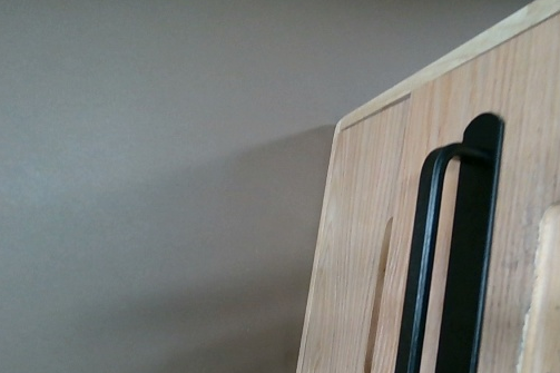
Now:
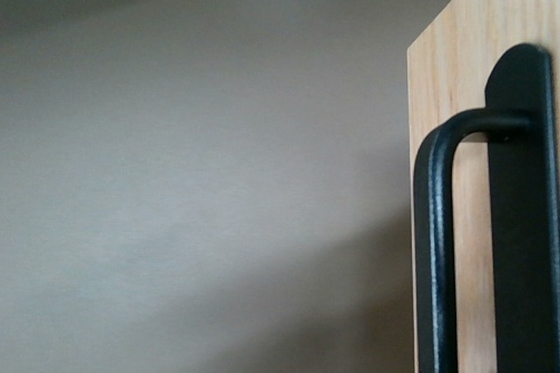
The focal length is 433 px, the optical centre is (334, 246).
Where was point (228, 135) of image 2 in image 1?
[11, 53]
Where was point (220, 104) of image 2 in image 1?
[7, 19]
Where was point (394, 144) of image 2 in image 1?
[194, 106]
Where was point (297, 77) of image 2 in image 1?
[102, 17]
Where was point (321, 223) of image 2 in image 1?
[102, 163]
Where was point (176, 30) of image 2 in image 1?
out of view
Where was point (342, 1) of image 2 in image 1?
out of view
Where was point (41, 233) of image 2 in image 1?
out of view
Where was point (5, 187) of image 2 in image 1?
out of view
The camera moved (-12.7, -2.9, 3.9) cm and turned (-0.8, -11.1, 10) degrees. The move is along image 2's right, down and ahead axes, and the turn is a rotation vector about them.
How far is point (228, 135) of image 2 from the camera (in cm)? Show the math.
In image 1: (11, 53)
Lens distortion: small
Without the rotation = (11, 53) rotated by (0.8, 11.1, -10) degrees = (100, 115)
Parallax in x = 100 - 228 = -128 px
Pixels from centre = 100 - 334 = -234 px
Depth = (focal length × move right - pixels from centre × move ahead) / parallax = (433 × (-12.7) - (-234) × 3.9) / (-128) = (-5499.1 - (-912.6)) / (-128) = -4586.5 / (-128) = 35.8 cm
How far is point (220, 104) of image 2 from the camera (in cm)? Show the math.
In image 1: (7, 19)
Lens distortion: small
Without the rotation = (7, 19) rotated by (0.8, 11.1, -10) degrees = (92, 86)
Parallax in x = 92 - 220 = -128 px
Pixels from centre = 92 - 334 = -242 px
Depth = (focal length × move right - pixels from centre × move ahead) / parallax = (433 × (-12.7) - (-242) × 3.9) / (-128) = (-5499.1 - (-943.8)) / (-128) = -4555.3 / (-128) = 35.6 cm
